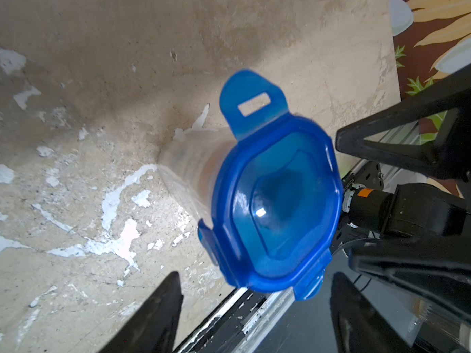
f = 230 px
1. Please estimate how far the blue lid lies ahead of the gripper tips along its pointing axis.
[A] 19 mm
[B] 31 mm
B
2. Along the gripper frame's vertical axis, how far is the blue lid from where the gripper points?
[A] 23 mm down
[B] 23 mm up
B
